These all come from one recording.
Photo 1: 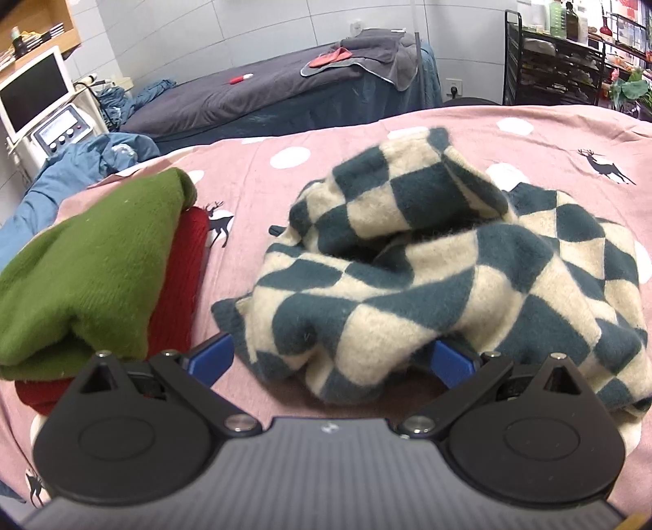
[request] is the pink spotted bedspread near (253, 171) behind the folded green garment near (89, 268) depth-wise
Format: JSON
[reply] {"estimate": true}
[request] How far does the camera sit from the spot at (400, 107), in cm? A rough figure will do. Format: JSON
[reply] {"estimate_cm": 85}
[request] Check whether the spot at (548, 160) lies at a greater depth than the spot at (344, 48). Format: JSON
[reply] {"estimate": false}
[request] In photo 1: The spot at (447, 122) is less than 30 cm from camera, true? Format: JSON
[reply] {"estimate": false}
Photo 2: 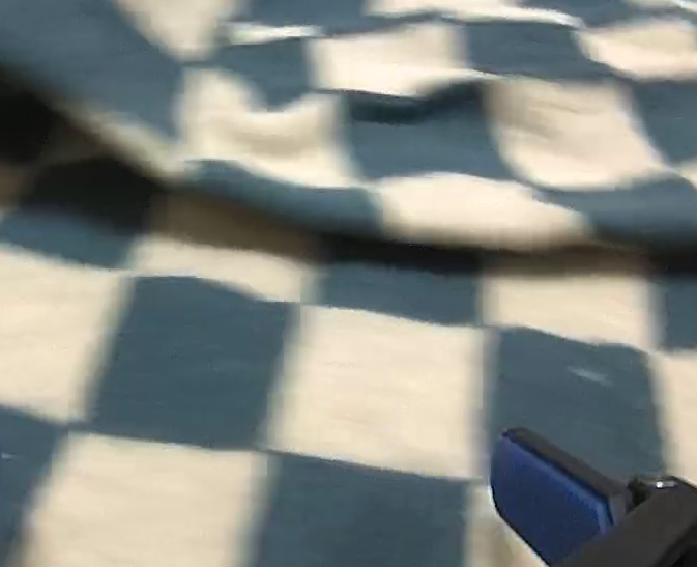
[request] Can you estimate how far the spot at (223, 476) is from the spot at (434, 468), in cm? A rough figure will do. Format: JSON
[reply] {"estimate_cm": 5}
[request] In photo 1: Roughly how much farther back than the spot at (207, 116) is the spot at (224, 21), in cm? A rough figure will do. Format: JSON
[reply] {"estimate_cm": 24}
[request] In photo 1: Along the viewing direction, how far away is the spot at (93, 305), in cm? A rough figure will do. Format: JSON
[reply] {"estimate_cm": 14}
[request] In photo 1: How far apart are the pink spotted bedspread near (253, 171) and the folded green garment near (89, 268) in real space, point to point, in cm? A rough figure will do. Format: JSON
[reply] {"estimate_cm": 36}
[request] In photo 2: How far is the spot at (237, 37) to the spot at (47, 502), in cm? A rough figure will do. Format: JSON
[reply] {"estimate_cm": 17}
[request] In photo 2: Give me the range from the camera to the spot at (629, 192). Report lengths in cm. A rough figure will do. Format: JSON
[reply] {"estimate_cm": 23}
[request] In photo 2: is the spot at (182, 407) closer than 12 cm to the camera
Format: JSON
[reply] {"estimate": false}
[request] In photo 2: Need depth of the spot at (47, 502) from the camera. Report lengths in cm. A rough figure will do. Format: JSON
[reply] {"estimate_cm": 16}
